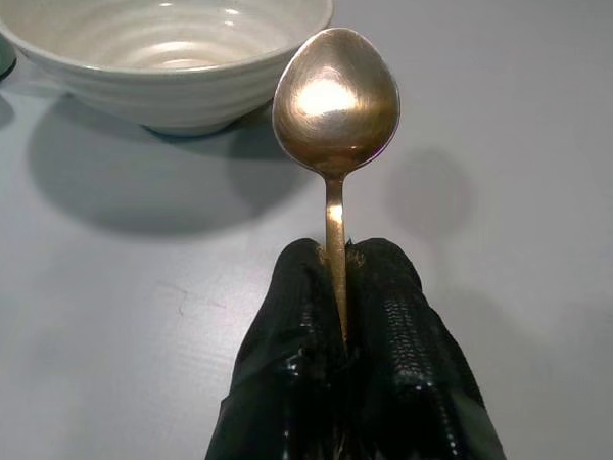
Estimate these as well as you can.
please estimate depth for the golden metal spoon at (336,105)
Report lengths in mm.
It's about 124 mm away.

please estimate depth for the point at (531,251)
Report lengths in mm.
It's about 195 mm away.

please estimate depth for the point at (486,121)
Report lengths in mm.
It's about 259 mm away.

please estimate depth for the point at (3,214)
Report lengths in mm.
It's about 189 mm away.

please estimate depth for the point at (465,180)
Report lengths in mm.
It's about 224 mm away.

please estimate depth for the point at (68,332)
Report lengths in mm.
It's about 156 mm away.

